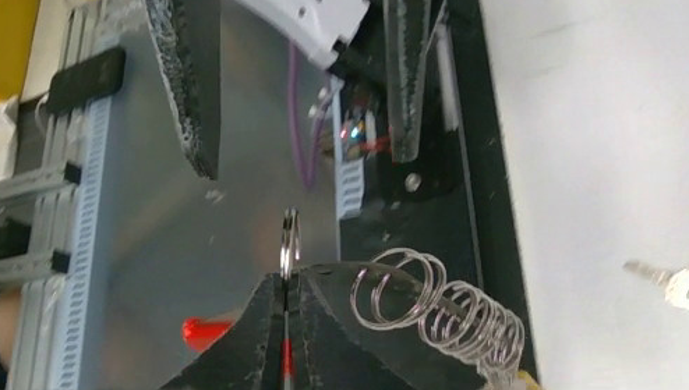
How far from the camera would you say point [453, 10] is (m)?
About 0.633 meters.

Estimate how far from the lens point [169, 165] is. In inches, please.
About 28.3 inches.

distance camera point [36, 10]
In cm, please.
About 234.8 centimeters.

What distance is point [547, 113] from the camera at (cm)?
About 55.0 centimeters.

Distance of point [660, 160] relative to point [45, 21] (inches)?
About 94.9 inches.

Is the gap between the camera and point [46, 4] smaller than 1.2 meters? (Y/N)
N.

